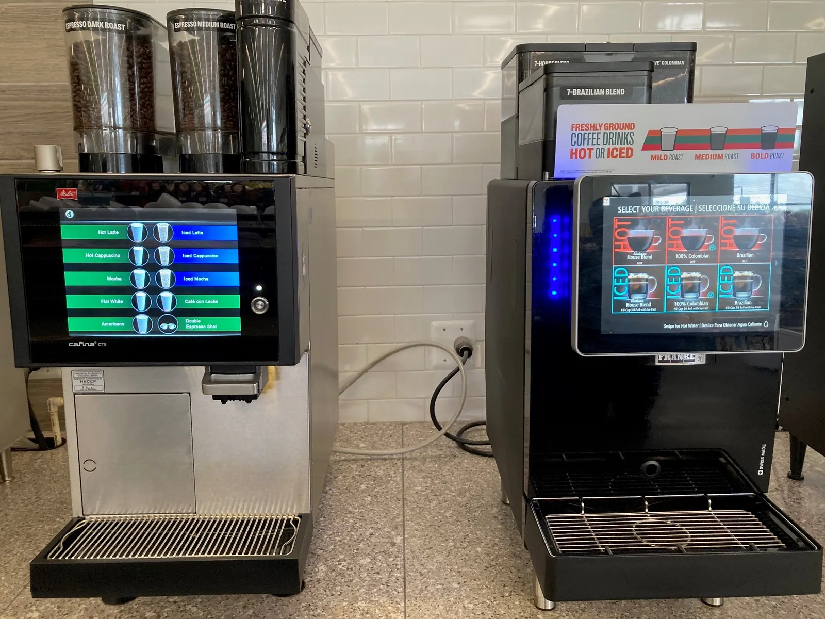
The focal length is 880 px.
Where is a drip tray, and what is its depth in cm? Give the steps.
Position in the image: (173, 556)
Edges: (30, 566), (307, 549)
Span in pixels = sqrt((307 - 30)^2 + (566 - 549)^2) = 278 px
Real span: about 34.0 cm
Depth = focal length * real span / span in pixels = 880 * 34.0 / 278 = 107.6 cm
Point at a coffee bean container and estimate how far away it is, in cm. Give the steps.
Position in the image: (119, 87)
Edges: (105, 6), (130, 170)
Span in pixels = sqrt((130 - 105)^2 + (170 - 6)^2) = 166 px
Real span: about 20.5 cm
Depth = focal length * real span / span in pixels = 880 * 20.5 / 166 = 108.7 cm
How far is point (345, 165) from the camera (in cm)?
168.3
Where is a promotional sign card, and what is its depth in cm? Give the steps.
Position in the image: (674, 139)
Edges: (557, 142), (794, 134)
Span in pixels = sqrt((794 - 557)^2 + (142 - 134)^2) = 237 px
Real span: about 28.3 cm
Depth = focal length * real span / span in pixels = 880 * 28.3 / 237 = 105.1 cm
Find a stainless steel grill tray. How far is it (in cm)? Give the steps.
Position in the image: (177, 536)
Edges: (46, 556), (296, 534)
Span in pixels = sqrt((296 - 46)^2 + (556 - 534)^2) = 251 px
Real span: about 32.2 cm
Depth = focal length * real span / span in pixels = 880 * 32.2 / 251 = 112.9 cm
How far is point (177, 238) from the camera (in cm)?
103.3
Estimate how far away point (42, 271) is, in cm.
104.3
